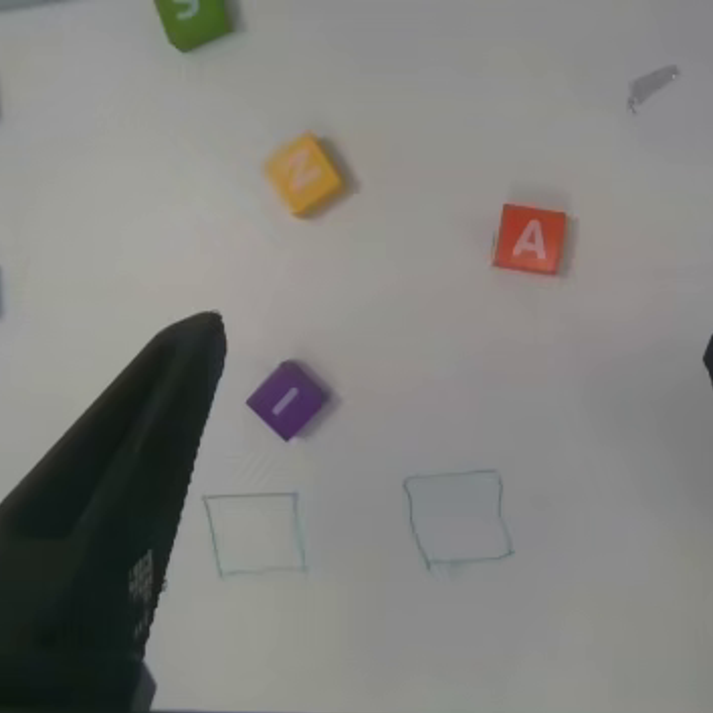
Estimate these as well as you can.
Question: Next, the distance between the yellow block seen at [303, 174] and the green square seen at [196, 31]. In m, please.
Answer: 0.089 m

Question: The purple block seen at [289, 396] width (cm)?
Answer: The purple block seen at [289, 396]: about 3.2 cm.

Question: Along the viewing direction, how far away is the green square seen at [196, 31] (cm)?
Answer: About 31.9 cm.

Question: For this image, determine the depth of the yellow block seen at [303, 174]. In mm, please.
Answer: Around 318 mm.

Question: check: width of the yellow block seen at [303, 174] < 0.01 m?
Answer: no

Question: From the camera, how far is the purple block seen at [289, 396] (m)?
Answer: The depth is 0.330 m.

